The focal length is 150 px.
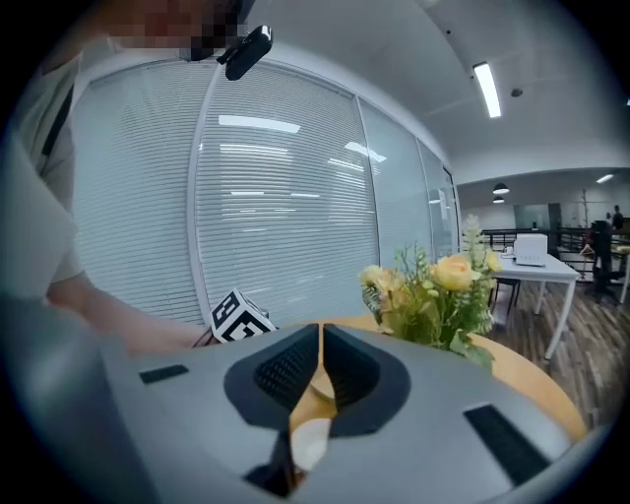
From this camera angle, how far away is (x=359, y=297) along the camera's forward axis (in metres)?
1.004

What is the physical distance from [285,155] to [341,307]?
0.962 metres

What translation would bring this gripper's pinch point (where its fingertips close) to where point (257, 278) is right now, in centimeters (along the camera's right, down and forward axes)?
(-27.8, 7.4, 55.6)

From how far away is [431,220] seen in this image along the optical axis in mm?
1638

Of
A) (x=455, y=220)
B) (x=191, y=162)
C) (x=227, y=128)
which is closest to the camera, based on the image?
(x=191, y=162)

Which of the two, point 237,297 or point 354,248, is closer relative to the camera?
point 237,297

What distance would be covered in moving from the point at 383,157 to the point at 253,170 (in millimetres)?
1088

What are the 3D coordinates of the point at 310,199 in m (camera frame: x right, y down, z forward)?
(-0.041, -0.283, 0.787)

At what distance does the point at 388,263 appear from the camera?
1139 millimetres

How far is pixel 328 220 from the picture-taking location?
0.848 m

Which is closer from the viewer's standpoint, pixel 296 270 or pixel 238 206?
pixel 238 206

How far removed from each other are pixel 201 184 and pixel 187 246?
276mm

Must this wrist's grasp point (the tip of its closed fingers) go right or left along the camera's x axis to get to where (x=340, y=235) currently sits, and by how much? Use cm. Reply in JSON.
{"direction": "right", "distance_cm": 14.1}

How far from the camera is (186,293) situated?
0.509 m

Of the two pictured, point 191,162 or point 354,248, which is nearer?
point 191,162

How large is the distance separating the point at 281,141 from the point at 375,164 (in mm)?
756

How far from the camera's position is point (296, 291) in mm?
764

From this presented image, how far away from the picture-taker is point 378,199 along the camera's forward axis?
105.8 centimetres

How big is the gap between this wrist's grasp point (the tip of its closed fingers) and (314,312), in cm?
78.0

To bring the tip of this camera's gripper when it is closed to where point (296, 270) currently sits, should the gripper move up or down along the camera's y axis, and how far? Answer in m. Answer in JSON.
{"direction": "down", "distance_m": 0.047}

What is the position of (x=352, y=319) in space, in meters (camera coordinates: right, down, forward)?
(0.159, 0.314, 0.636)

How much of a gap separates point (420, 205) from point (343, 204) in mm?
1188

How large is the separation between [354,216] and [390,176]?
2.001 ft

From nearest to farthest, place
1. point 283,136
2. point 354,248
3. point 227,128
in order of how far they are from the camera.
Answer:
point 227,128, point 283,136, point 354,248

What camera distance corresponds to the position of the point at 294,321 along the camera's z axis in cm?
76.3

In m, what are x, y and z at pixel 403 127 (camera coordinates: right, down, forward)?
(1.025, -1.492, 1.339)

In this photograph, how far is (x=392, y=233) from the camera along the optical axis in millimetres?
1159
